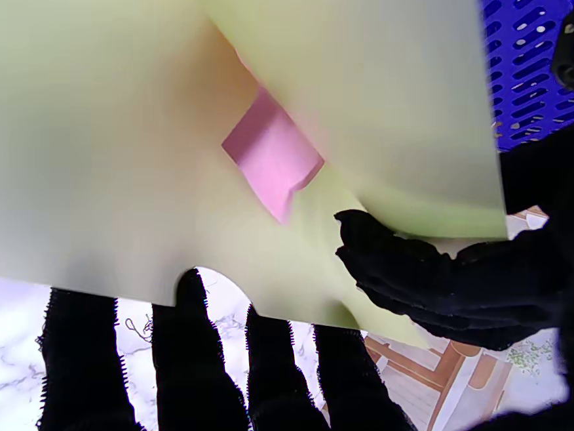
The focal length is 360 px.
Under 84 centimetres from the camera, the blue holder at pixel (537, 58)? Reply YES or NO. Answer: YES
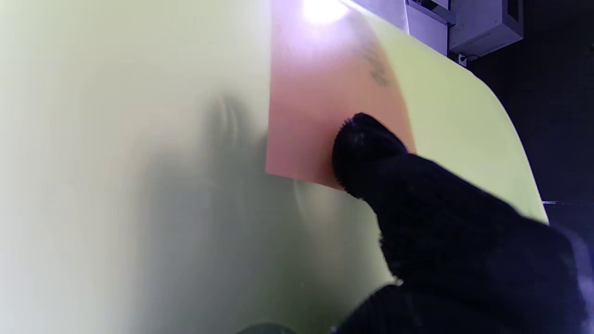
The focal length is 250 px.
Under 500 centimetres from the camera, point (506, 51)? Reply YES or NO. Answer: YES
